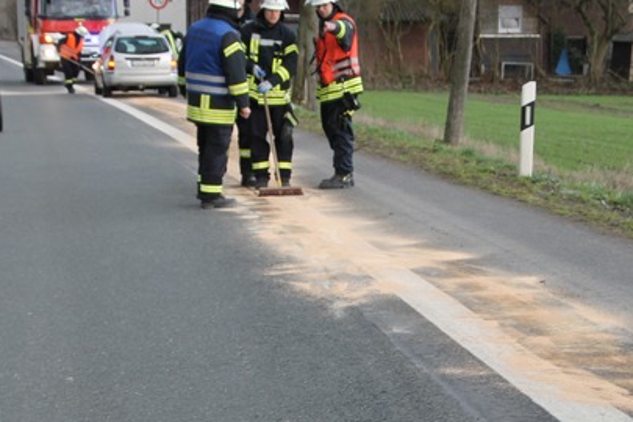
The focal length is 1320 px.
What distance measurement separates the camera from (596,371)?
6.19 meters

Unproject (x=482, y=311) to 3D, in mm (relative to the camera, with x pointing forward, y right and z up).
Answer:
(7496, 943, -574)

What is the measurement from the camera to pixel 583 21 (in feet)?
200

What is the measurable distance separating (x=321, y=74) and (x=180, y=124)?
8.90 metres

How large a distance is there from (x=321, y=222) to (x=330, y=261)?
6.30 ft

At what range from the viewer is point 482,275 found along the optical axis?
864 centimetres

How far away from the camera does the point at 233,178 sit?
47.5 ft

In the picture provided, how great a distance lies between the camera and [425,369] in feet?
20.4

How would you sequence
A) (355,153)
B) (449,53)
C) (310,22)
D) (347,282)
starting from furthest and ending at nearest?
(449,53), (310,22), (355,153), (347,282)

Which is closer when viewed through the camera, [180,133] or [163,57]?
[180,133]

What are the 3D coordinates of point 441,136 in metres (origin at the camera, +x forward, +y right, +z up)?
(20.88, 1.98, 1.17)

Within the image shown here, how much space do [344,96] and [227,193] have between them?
5.11 feet

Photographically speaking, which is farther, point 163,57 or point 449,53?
point 449,53

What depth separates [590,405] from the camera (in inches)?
220

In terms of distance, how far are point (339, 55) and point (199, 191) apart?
2.29m

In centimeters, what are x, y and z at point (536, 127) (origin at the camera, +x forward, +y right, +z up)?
(3571, 596, 226)

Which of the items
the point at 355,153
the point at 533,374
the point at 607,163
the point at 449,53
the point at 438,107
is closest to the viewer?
the point at 533,374

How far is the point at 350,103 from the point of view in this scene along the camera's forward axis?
13482 mm

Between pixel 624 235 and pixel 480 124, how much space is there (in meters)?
24.4

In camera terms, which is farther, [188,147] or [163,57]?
[163,57]

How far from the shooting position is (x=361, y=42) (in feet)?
186

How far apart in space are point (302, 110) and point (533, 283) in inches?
699

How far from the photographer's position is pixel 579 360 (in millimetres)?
6398
